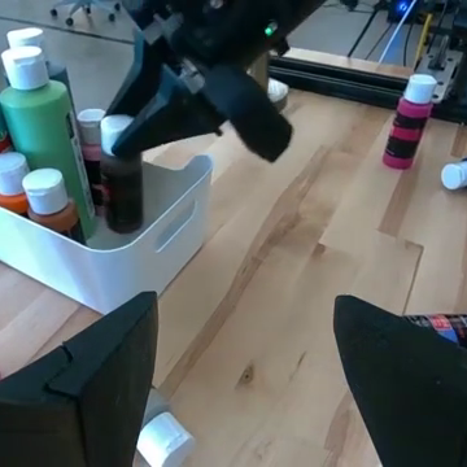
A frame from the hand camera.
For the translucent white rectangular tray seen at (130, 247), what's the left/right correction for the gripper? In mm, please. No need to be exact. Answer in a sentence.
The lateral offset of the translucent white rectangular tray seen at (130, 247) from the gripper fingertips is 61 mm left.
Tell me whether the jaws would still fall short of the translucent white rectangular tray seen at (130, 247) once pushed 60 mm along their axis.
Yes
